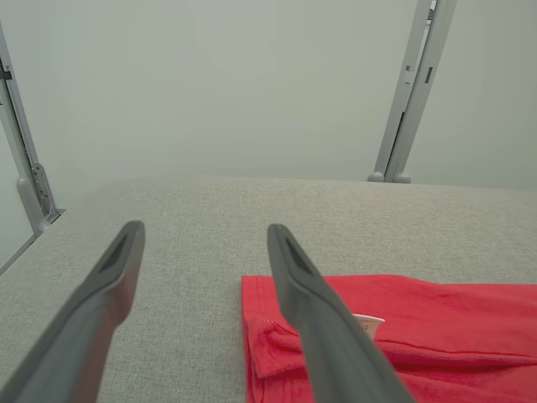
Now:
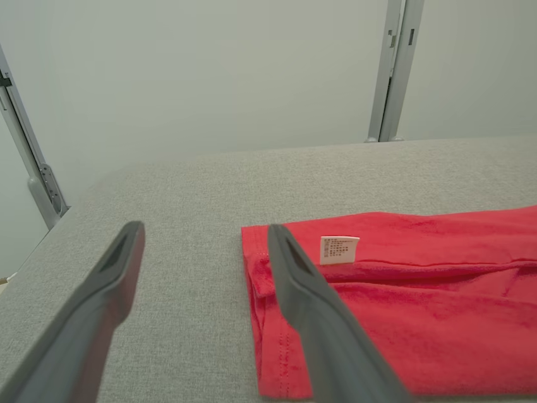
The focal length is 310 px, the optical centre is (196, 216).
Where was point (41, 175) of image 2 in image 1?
[32, 174]
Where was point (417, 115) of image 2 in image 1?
[426, 155]
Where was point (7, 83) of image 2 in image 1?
[7, 76]
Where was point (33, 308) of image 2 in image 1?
out of view
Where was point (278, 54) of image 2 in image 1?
[292, 78]
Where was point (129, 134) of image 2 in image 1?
[129, 142]
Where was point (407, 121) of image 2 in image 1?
[415, 159]
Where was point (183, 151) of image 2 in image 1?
[183, 166]
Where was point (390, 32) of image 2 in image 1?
[407, 68]
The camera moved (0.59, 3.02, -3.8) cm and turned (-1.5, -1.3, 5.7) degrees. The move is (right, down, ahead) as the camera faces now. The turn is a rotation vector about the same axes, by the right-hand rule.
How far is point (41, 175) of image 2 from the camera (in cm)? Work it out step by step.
Same point in image 1: (32, 174)
Lens distortion: small
Without the rotation = (32, 174) rotated by (1.5, 1.3, -5.7) degrees = (37, 182)
Disparity in y = 182 - 175 = 7 px, too small to triangulate
Depth ≈ 91.9 cm
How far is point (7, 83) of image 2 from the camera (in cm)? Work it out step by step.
Same point in image 1: (7, 76)
Lens distortion: small
Without the rotation = (7, 76) rotated by (1.5, 1.3, -5.7) degrees = (1, 87)
Disparity in x = 1 - 7 = -6 px, too small to triangulate
Depth ≈ 82.5 cm
